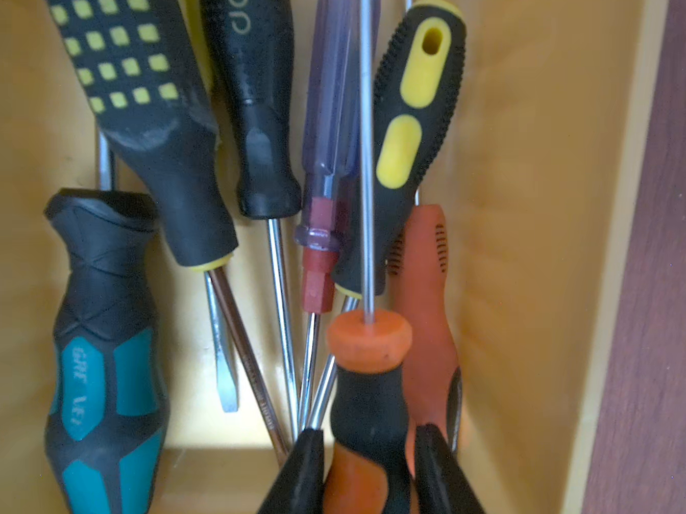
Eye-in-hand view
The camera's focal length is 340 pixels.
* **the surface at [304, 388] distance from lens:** 133 mm
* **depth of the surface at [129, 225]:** 107 mm
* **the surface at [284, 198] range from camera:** 112 mm
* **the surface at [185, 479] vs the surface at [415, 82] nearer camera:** the surface at [415, 82]
